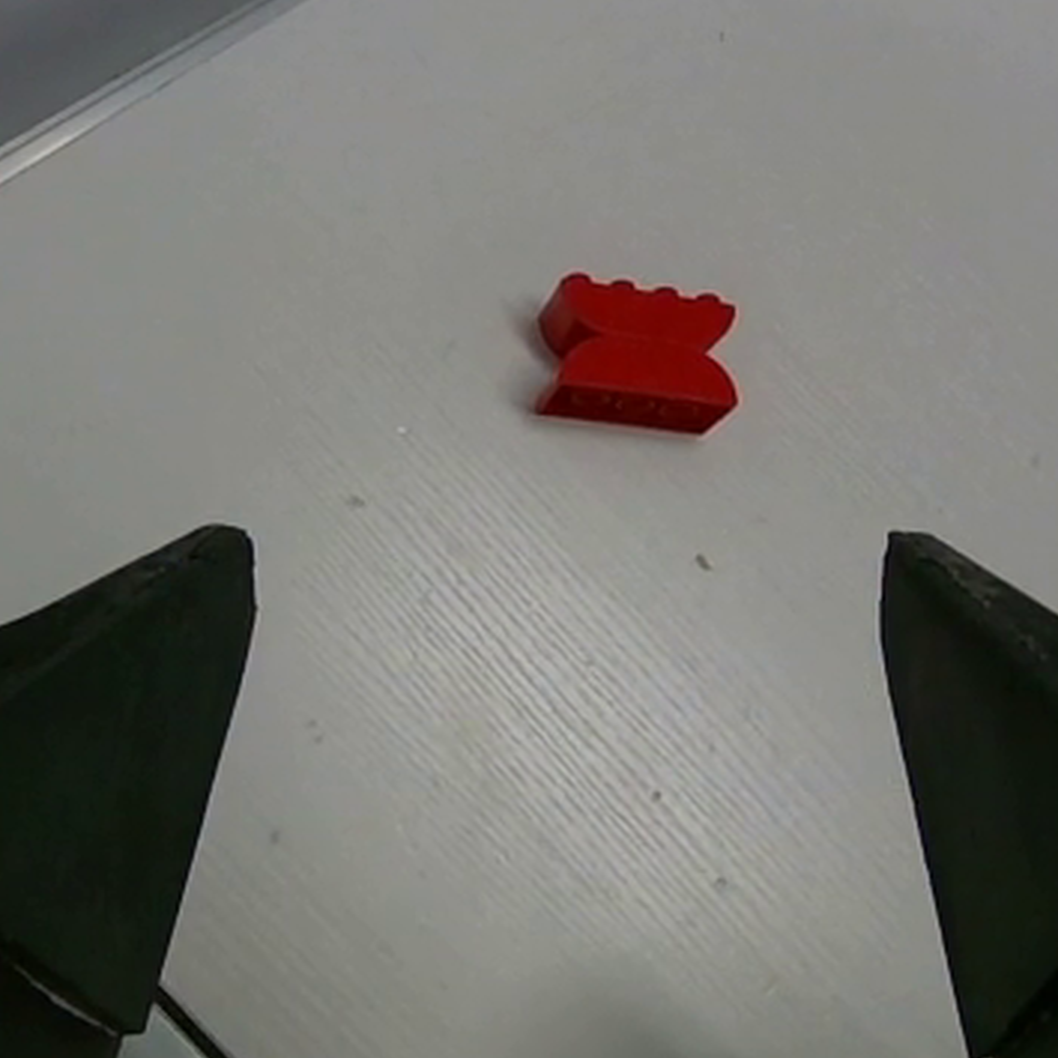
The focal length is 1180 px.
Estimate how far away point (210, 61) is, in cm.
41.6
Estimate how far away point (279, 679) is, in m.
0.356
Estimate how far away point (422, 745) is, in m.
0.363
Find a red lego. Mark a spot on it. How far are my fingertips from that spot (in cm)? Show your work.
Where the fingertips would meet: at (560, 553), depth ~ 14.9 cm
Red lego: at (635, 366), depth ~ 39.0 cm
Forward = object depth - fingertip depth = 39.0 - 14.9 = 24.1 cm
Right of the fingertips ~ 1.6 cm
Down from the fingertips ~ -3.5 cm
Total distance = sqrt(forward**2 + right**2 + down**2) = sqrt(24.1**2 + 1.6**2 + (-3.5)**2) = 24.4 cm
